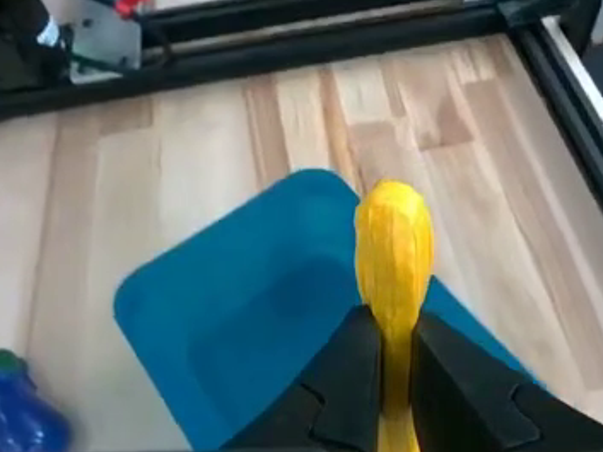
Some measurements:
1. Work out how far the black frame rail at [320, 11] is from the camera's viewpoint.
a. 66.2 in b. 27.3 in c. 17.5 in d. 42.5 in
c. 17.5 in
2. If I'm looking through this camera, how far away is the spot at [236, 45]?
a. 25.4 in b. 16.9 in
b. 16.9 in
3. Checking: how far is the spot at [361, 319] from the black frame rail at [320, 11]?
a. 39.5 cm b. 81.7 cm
a. 39.5 cm
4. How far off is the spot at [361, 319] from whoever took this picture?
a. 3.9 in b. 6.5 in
a. 3.9 in
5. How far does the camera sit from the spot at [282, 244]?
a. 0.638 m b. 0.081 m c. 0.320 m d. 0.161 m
c. 0.320 m
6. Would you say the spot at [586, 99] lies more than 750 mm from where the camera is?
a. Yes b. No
b. No
